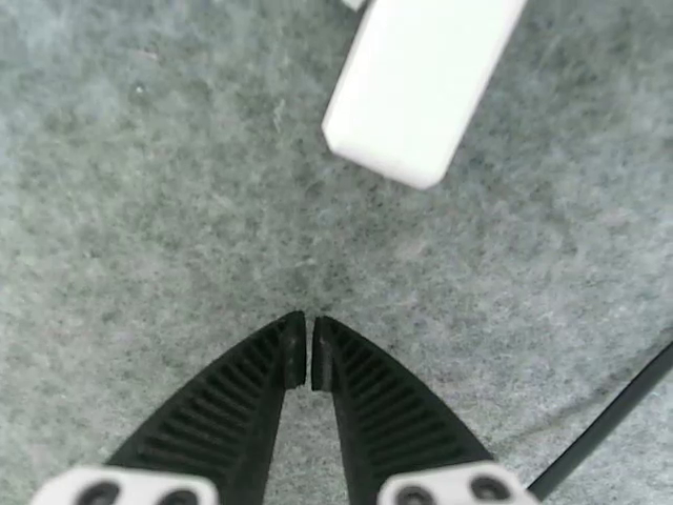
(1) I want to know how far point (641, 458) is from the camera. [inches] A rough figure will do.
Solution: About 6 inches.
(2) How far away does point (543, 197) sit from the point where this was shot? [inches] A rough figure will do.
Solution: About 4 inches.
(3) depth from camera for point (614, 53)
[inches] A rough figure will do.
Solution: About 4 inches.
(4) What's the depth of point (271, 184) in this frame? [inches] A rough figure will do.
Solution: About 4 inches.
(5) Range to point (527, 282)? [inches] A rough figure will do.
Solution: About 5 inches.
